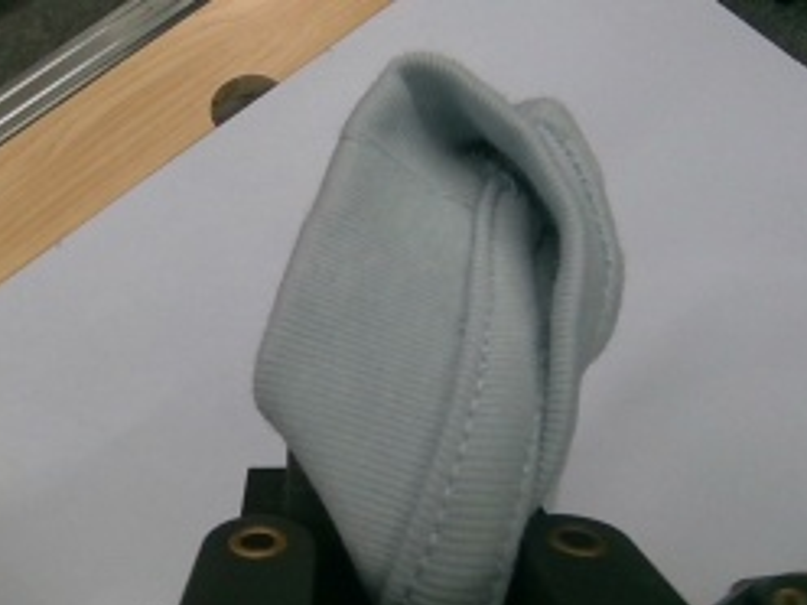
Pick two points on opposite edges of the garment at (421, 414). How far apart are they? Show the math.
Actual size ≈ 3.7 cm
Endpoints: (259, 362), (562, 460)
Size in the image = √((562 − 259)² + (460 − 362)²) = 318 px
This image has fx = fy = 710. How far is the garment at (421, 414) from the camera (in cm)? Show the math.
Distance from the camera = focal length × actual size / size in the image = 710 × 3.7 / 318 = 8.3 cm
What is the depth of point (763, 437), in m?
0.34
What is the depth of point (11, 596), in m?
0.34
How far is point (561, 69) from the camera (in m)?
0.41
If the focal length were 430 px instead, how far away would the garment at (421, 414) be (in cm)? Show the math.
Distance from the camera = focal length × actual size / size in the image = 430 × 3.7 / 318 = 5.0 cm
